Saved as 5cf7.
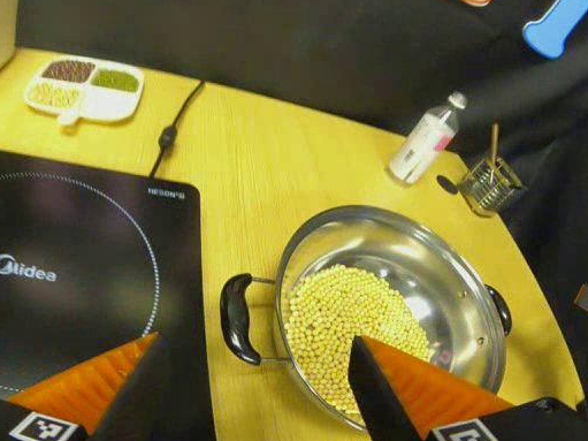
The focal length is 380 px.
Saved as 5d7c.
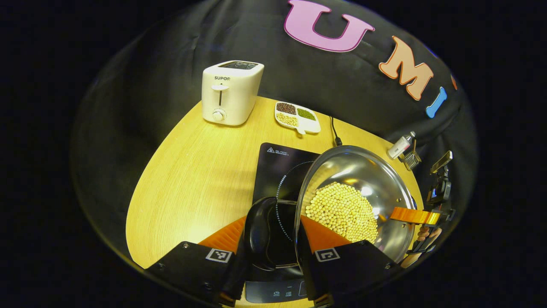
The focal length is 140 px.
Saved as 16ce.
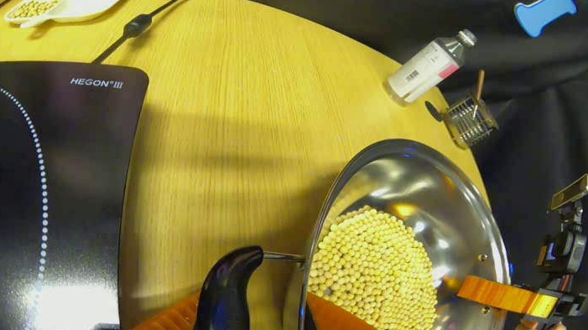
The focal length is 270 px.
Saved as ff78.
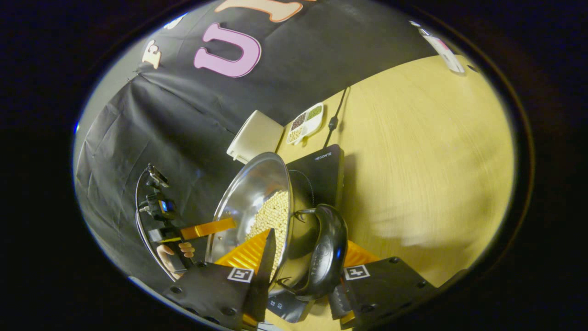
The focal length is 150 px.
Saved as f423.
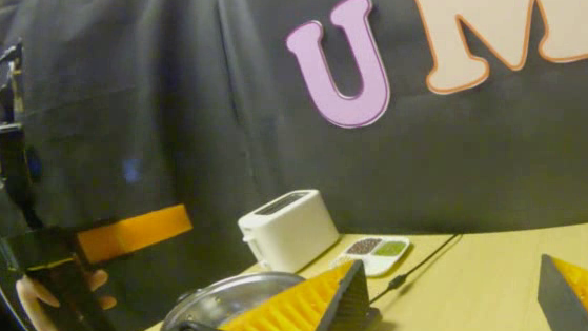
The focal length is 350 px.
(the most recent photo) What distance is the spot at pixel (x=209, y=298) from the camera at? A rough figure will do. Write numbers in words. Fifty-four centimetres
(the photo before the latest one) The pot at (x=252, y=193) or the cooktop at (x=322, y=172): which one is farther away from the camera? The pot
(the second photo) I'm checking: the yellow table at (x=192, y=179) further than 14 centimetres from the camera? Yes
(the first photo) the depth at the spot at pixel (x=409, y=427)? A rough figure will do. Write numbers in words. Eight centimetres
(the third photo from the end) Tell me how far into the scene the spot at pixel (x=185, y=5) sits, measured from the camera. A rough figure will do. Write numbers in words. Twenty-nine centimetres
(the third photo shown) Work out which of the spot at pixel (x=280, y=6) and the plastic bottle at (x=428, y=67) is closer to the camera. The plastic bottle at (x=428, y=67)
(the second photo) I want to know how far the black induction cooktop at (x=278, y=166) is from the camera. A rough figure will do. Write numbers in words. Twenty-four centimetres
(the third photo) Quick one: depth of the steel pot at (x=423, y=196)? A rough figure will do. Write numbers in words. Twenty-three centimetres
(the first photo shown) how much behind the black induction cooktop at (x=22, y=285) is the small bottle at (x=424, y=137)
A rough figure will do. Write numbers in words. Thirty-three centimetres
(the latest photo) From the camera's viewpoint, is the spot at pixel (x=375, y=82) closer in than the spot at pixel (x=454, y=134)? No
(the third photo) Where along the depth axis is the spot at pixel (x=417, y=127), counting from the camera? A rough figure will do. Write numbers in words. Forty-one centimetres
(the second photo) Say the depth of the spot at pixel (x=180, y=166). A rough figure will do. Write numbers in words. Twenty-three centimetres
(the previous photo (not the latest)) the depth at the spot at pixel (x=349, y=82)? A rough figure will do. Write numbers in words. Thirty-seven centimetres
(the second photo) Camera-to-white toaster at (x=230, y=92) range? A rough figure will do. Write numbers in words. Twenty-six centimetres
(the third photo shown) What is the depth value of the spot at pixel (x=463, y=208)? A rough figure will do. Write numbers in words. Twenty-three centimetres
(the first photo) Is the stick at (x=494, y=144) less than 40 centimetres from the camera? No
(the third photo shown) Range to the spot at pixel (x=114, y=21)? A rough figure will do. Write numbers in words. Twenty-one centimetres
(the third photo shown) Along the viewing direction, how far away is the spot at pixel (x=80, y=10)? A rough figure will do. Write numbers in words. Eighteen centimetres
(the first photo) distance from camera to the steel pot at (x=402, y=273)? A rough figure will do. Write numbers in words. Thirty-nine centimetres
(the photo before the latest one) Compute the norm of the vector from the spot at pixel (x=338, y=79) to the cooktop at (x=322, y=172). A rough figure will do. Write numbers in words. Thirty-eight centimetres
